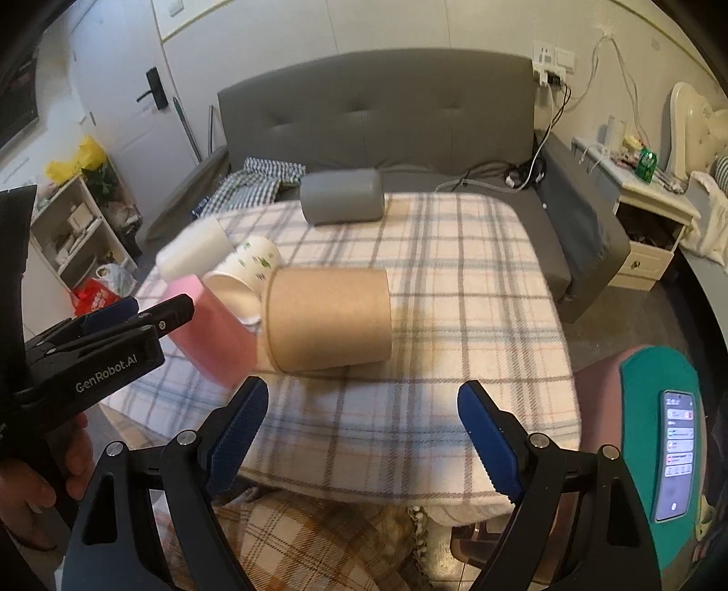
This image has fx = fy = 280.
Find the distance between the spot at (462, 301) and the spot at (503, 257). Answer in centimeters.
8.9
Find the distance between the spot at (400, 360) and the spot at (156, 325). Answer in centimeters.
18.6
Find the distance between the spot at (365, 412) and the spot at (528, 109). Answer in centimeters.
97.1
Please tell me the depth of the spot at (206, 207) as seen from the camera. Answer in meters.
0.798
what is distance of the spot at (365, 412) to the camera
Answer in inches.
8.2
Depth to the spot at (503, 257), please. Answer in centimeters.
29.4
